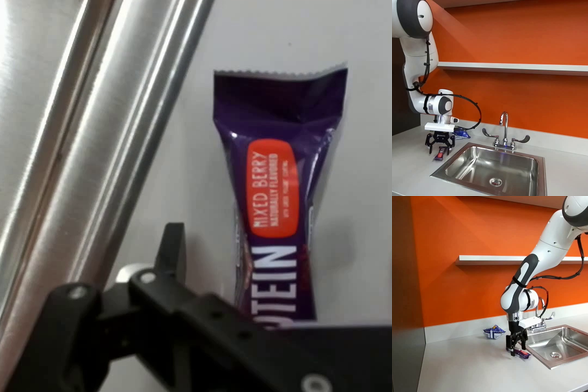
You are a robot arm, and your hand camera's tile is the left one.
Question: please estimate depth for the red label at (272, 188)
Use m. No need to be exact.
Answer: 0.14 m.

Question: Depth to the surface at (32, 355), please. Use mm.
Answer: Roughly 85 mm from the viewpoint.

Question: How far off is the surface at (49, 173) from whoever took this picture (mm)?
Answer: Somewhere near 173 mm.

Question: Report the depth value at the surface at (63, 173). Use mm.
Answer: Looks like 168 mm.

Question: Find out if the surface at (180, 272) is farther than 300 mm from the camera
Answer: no

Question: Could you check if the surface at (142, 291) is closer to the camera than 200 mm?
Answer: yes

